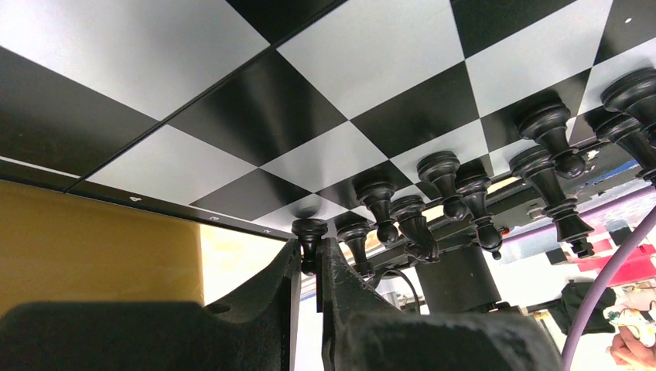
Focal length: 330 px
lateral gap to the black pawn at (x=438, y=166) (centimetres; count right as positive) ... 4.5
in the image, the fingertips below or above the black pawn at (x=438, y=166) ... below
